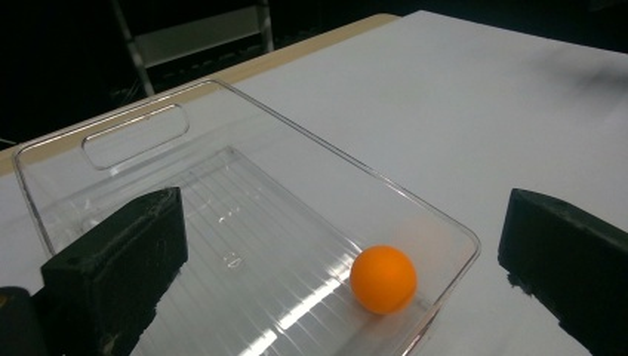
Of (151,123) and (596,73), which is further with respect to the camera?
(596,73)

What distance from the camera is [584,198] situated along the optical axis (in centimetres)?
28.3

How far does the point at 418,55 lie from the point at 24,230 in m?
0.55

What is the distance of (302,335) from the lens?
20.2 cm

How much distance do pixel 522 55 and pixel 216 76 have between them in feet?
1.63

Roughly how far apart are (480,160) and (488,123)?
75 millimetres

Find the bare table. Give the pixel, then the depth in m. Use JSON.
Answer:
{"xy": [480, 111], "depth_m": 0.392}

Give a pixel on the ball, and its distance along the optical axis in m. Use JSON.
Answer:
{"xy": [384, 281], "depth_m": 0.188}

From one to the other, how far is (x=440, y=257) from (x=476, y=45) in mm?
458

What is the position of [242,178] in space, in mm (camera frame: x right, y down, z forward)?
(-70, 0, 312)

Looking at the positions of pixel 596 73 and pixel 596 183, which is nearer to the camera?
pixel 596 183

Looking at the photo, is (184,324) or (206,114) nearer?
(184,324)

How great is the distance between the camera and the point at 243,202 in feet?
0.95

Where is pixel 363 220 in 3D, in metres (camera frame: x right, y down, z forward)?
(0.041, 0.035, 0.270)

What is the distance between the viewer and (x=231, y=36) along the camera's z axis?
193.3 cm

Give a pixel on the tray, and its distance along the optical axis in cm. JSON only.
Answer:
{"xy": [135, 134], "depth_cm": 38.0}

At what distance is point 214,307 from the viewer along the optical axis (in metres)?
0.22

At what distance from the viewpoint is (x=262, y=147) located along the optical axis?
351 mm

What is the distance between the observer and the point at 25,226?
280mm

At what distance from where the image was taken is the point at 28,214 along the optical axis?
0.29 meters
